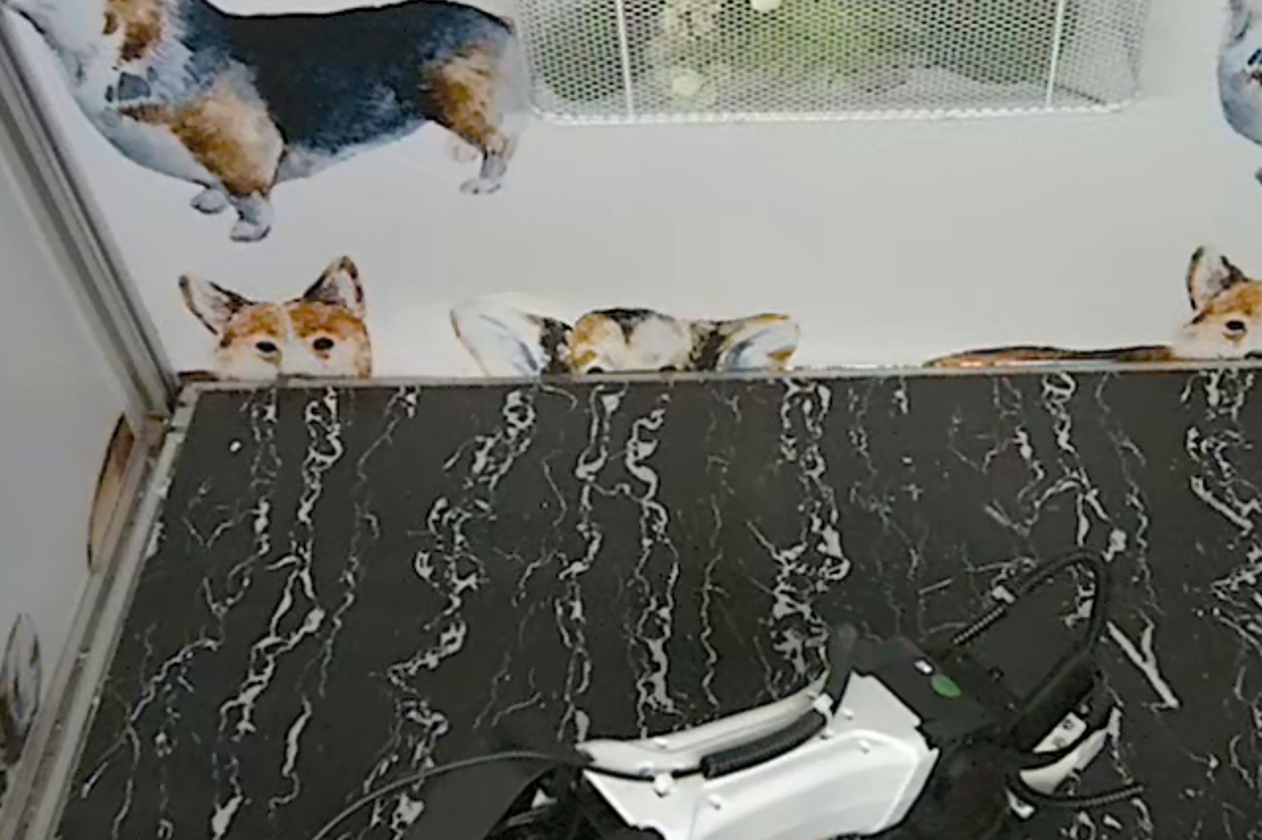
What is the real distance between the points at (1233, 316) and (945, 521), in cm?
32.7
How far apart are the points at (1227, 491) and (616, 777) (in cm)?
74.9
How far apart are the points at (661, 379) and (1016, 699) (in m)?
0.604
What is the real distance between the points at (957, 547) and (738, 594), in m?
0.172
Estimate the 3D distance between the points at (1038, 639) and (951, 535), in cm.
36.6
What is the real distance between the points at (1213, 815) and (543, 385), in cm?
64.0
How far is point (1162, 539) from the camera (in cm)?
113.2
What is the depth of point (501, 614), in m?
1.094
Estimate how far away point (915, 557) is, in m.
1.125
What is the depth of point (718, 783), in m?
0.571
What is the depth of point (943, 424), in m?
1.216
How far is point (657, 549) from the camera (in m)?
1.129
